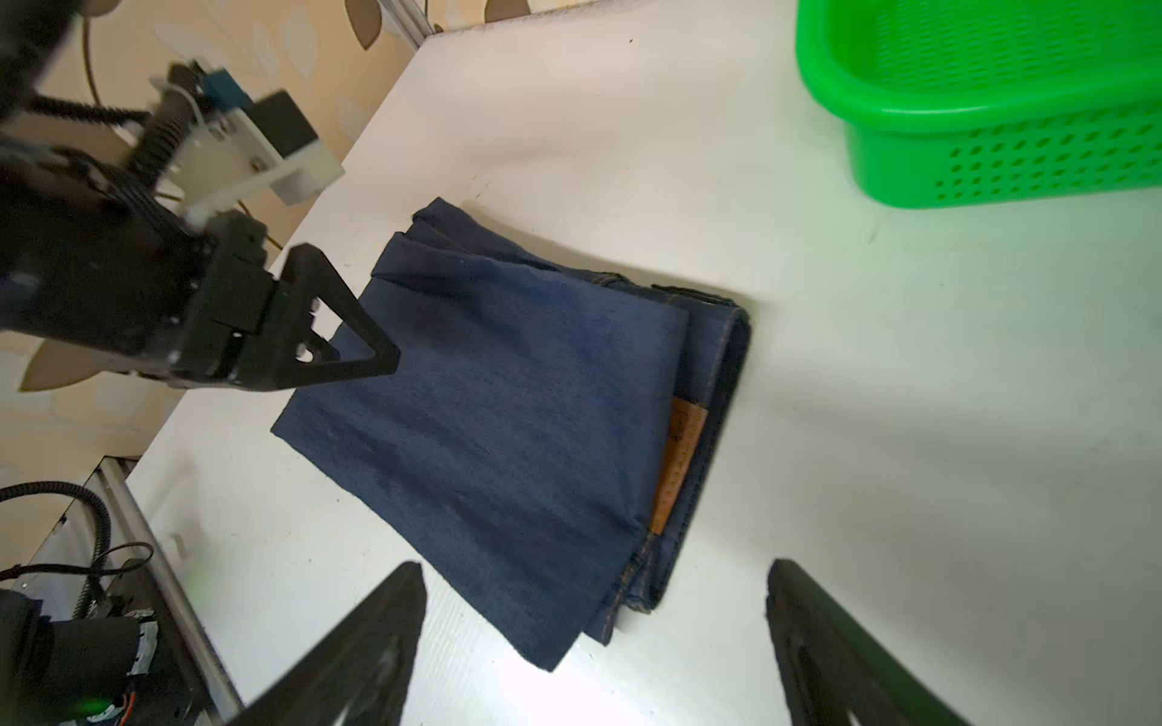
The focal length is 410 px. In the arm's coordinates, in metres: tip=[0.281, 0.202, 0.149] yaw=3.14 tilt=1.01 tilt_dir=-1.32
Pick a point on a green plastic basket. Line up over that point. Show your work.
Green plastic basket: at (994, 99)
Going straight down, the gripper lands at: (690, 584)
Gap right in the picture ~ 0.145 m
Gap up in the picture ~ 0.143 m
Picture right, in the arm's axes = (cos(yaw), sin(yaw)) = (cos(3.14), sin(3.14)) = (-1.000, 0.002)
Picture up, in the arm's axes = (-sin(yaw), cos(yaw)) = (-0.002, -1.000)
Move = gap right * picture right + gap up * picture up = 0.145 * (-1.000, 0.002) + 0.143 * (-0.002, -1.000) = (-0.145, -0.143) m
Target = tip + move = (0.281, 0.202) + (-0.145, -0.143) = (0.136, 0.059) m
Length of the move = sqrt((-0.145)**2 + (-0.143)**2) = 0.204 m
Lined up before moving (within 0.02 m)? 0.204 >= 0.02, so no
